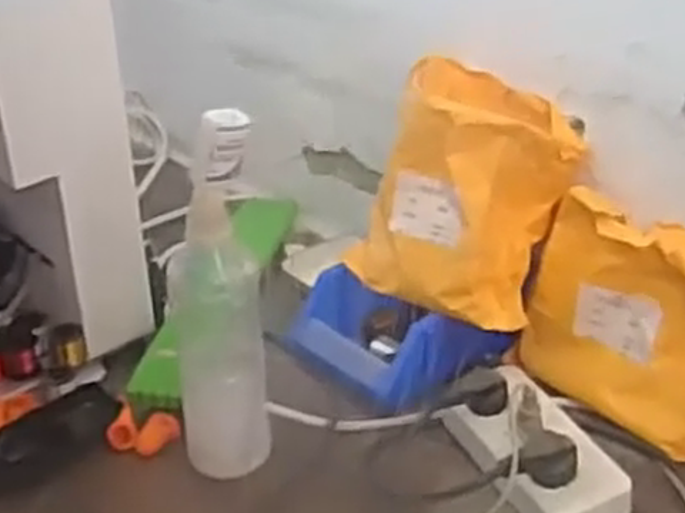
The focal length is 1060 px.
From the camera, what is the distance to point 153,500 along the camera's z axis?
775mm

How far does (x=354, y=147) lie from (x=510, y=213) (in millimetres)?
234

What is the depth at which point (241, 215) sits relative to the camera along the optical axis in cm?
111.5

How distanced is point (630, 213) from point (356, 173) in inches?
13.02

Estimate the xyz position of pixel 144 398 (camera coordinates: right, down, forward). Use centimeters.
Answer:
(-15.1, 10.8, 84.4)

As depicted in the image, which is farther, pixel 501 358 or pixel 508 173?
pixel 501 358

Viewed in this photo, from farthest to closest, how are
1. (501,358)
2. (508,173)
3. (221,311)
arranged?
(501,358) → (508,173) → (221,311)

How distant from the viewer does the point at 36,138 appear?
798 mm

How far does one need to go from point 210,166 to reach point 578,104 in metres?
0.296

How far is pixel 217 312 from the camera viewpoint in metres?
0.736

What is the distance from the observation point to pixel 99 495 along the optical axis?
0.790m

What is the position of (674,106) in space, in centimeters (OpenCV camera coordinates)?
(23.9, -10.8, 73.9)

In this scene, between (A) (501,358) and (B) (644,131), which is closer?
(B) (644,131)

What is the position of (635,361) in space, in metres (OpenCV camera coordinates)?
(0.225, 0.080, 0.803)

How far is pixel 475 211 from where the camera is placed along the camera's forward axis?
2.687 feet

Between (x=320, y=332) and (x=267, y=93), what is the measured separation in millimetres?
351

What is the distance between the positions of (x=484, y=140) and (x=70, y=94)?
0.314 m

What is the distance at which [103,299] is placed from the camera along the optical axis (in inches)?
34.97

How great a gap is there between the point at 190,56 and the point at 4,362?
0.455 metres

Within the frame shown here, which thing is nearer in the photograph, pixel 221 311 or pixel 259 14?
pixel 221 311

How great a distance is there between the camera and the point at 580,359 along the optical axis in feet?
2.754

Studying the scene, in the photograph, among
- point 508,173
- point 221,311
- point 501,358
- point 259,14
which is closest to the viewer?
point 221,311

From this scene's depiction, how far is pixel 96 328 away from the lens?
35.13 inches
